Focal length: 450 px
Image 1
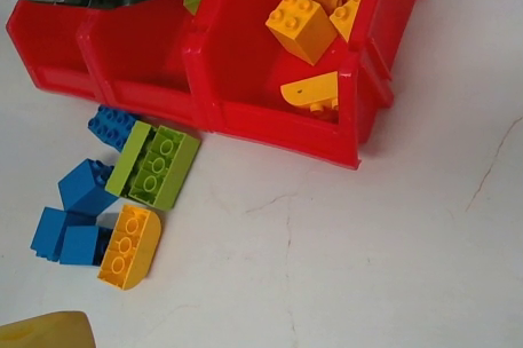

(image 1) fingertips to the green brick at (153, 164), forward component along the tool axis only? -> Approximately 25.9 cm.
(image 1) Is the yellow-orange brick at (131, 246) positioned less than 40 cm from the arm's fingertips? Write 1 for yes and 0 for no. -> 1
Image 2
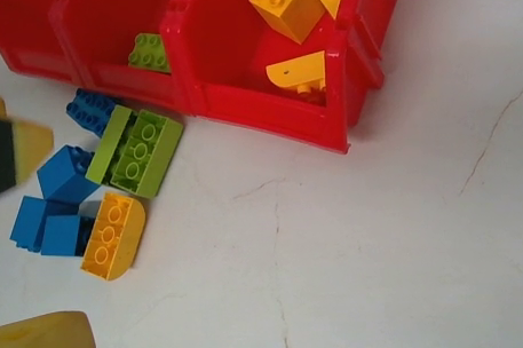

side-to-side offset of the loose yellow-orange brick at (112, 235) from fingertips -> Left by 15.4 cm.
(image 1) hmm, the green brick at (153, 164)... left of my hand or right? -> Left.
